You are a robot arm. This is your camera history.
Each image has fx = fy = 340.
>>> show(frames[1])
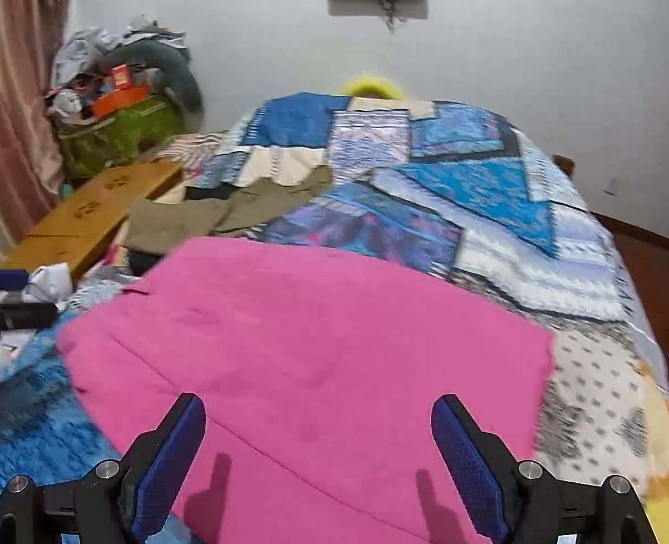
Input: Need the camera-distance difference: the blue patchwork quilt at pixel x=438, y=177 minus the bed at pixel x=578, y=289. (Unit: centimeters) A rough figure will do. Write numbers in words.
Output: Ten centimetres.
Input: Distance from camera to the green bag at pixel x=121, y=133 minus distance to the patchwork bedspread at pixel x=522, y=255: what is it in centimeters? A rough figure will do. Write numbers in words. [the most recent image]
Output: Eighty-seven centimetres.
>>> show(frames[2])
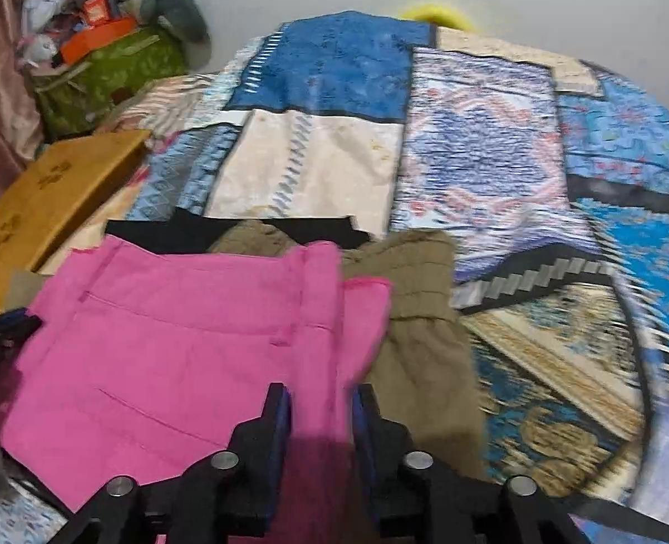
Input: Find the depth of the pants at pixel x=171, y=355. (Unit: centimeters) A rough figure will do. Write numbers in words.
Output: Fifteen centimetres.
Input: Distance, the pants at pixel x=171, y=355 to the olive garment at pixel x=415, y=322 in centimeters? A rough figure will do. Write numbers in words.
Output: Twelve centimetres.
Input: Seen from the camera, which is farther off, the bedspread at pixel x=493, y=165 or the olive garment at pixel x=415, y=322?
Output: The bedspread.
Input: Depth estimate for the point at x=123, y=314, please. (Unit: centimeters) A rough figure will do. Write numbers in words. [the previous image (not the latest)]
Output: Twenty-two centimetres.
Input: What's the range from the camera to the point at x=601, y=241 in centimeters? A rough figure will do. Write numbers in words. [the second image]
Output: Seventeen centimetres.
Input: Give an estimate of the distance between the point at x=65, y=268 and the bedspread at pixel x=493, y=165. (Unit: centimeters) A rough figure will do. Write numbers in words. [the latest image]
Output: Thirty-eight centimetres.
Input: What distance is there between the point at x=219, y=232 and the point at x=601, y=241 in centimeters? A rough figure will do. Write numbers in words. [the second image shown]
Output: Twenty-eight centimetres.
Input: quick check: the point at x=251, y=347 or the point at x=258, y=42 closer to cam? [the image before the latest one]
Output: The point at x=251, y=347.
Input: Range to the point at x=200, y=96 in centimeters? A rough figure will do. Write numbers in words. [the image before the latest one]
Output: One hundred fifty-one centimetres.
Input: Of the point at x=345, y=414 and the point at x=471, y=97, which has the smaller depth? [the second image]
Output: The point at x=345, y=414.
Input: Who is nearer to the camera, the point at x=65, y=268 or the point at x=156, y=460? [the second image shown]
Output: The point at x=156, y=460.
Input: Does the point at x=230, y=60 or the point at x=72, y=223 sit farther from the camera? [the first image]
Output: The point at x=230, y=60.
